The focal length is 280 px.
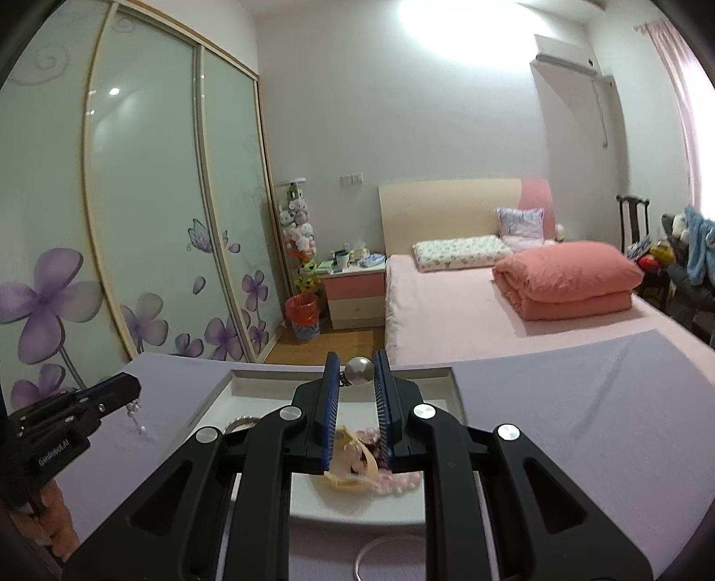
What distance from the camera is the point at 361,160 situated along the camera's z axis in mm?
2017

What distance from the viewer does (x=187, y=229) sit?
121.4 centimetres

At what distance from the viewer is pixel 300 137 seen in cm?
200.2

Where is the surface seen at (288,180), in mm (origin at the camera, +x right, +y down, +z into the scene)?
(-567, -897, 2074)

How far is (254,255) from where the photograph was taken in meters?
1.88

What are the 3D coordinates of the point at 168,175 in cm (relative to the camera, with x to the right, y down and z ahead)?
(-93.3, -56.7, 103.6)

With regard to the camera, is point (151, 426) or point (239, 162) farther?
point (239, 162)

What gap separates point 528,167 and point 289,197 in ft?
6.53

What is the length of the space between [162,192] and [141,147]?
258 millimetres

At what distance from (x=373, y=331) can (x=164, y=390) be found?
1716mm

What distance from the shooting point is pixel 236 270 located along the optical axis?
5.356ft

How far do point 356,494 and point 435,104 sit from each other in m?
2.38

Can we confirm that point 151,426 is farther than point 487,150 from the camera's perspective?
No

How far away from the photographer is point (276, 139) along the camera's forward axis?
6.641 ft

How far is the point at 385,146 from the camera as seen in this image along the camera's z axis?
1955 mm

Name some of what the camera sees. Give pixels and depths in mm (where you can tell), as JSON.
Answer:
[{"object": "yellow bracelet", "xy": [352, 465]}, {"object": "wardrobe doors", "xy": [147, 214], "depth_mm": 926}]

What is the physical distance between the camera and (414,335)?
3.567 ft

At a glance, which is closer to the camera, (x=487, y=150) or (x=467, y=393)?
(x=467, y=393)
